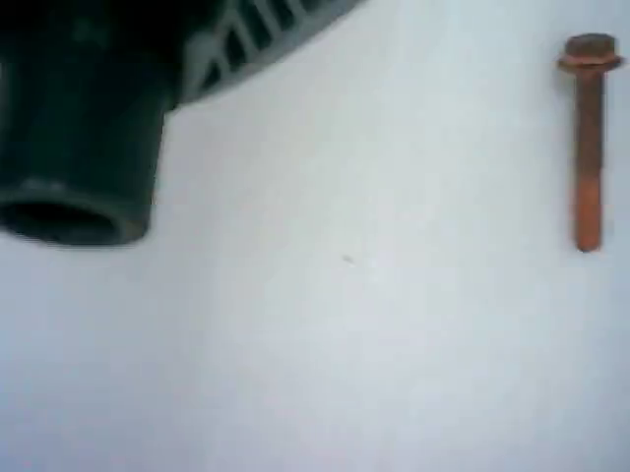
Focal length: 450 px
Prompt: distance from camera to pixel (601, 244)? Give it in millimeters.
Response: 226 millimeters

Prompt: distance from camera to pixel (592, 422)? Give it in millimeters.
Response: 212 millimeters

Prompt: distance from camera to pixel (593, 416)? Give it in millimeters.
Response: 212 millimeters

